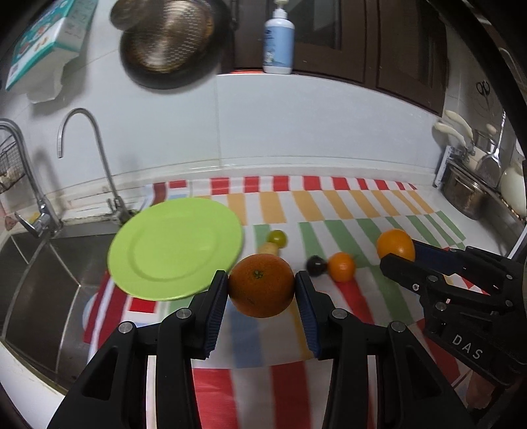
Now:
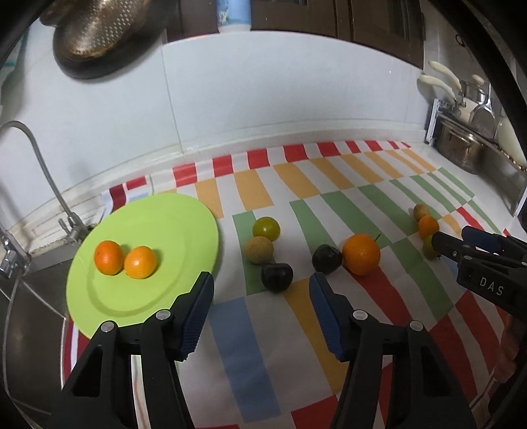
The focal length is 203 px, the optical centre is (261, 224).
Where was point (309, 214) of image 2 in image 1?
[311, 234]
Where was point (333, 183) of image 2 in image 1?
[336, 213]
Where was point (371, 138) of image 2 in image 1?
[380, 178]
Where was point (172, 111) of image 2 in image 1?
[217, 132]
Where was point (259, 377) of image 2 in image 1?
[252, 337]
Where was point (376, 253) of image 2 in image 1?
[352, 268]
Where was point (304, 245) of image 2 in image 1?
[303, 255]
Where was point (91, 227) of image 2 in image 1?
[132, 212]
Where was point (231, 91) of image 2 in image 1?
[267, 124]
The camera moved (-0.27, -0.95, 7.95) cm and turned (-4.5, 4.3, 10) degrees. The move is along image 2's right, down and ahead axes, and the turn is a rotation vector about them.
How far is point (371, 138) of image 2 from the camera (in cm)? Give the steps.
Same point in image 1: (380, 178)
Lens distortion: too large to triangulate
Depth: about 40.8 cm
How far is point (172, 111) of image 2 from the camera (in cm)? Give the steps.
Same point in image 1: (217, 132)
Lens distortion: too large to triangulate
Depth: about 27.7 cm
